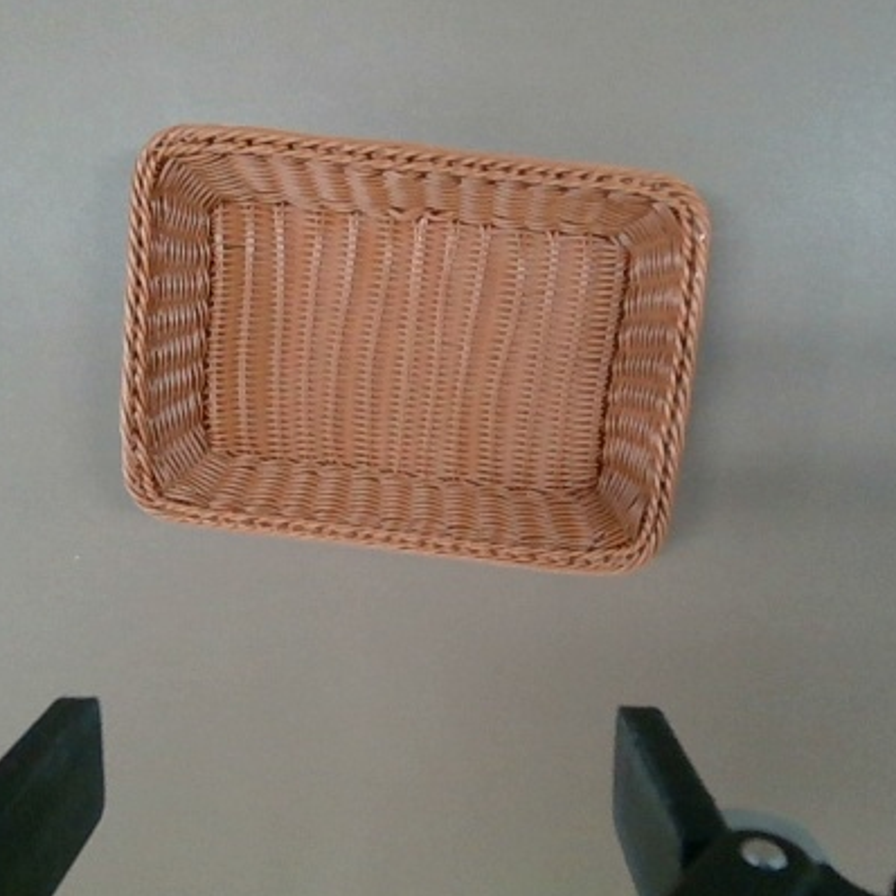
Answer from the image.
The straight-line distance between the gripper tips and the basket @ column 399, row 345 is 44 centimetres.
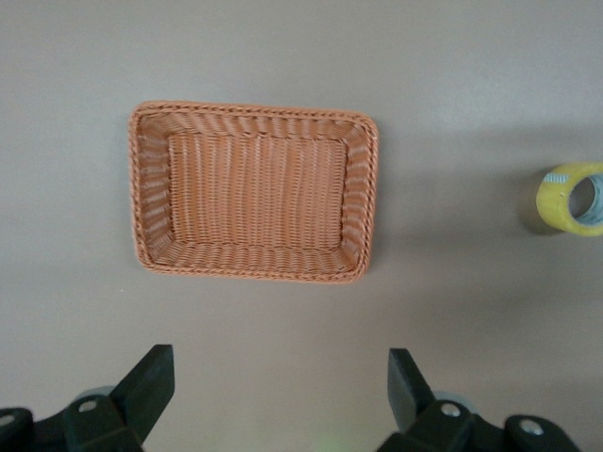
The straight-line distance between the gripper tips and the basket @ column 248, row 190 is 43 centimetres.
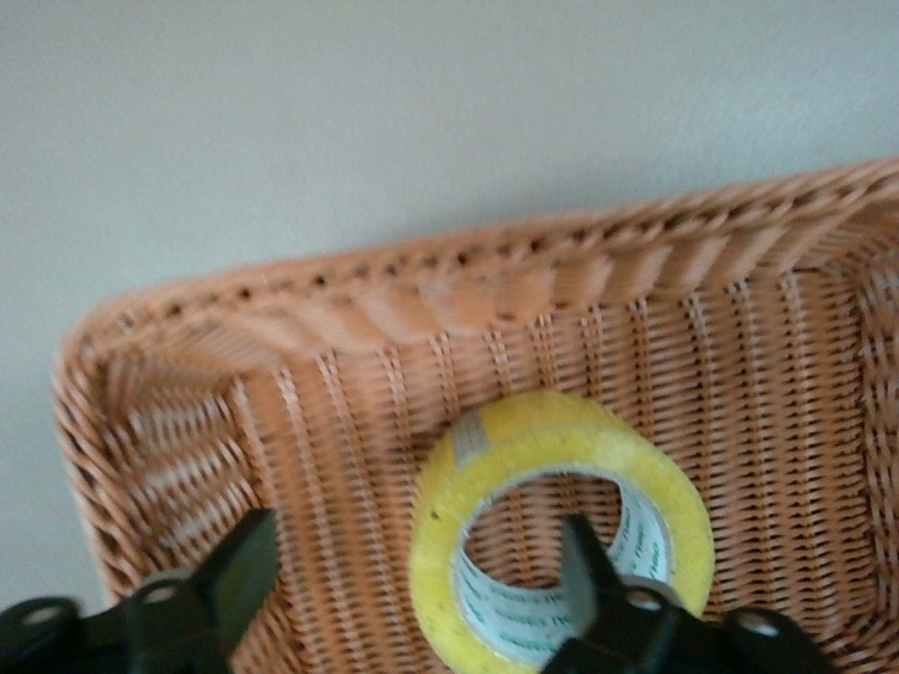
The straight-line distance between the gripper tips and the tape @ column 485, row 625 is 7 centimetres.
